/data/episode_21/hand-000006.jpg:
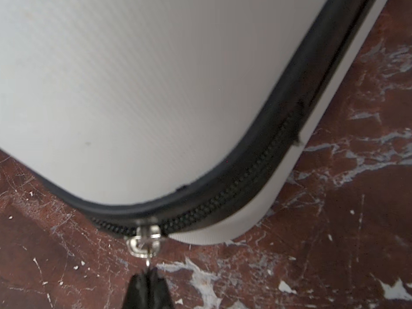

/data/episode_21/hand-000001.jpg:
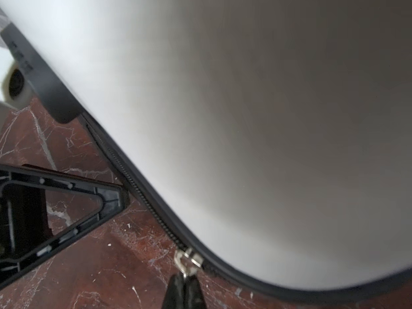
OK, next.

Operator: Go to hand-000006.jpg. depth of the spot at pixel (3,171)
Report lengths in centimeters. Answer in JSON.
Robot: {"estimate_cm": 26.2}
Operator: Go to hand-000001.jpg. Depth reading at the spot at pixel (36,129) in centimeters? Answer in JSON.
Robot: {"estimate_cm": 34.7}
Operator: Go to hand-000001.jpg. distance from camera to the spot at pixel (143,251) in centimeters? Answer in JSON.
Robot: {"estimate_cm": 20.8}
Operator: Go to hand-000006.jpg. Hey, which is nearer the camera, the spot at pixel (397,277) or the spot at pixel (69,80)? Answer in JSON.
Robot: {"estimate": "spot at pixel (69,80)"}
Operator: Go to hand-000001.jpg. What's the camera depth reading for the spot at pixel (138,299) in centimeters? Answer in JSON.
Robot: {"estimate_cm": 18.8}
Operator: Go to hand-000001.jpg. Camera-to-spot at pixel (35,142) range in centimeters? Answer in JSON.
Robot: {"estimate_cm": 33.0}
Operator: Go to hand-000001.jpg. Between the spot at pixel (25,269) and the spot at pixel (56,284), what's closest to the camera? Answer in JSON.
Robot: {"estimate": "spot at pixel (25,269)"}
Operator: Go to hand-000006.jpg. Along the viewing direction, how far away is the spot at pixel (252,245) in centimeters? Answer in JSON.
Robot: {"estimate_cm": 19.6}
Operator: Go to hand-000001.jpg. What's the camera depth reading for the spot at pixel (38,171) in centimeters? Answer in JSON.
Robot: {"estimate_cm": 12.1}
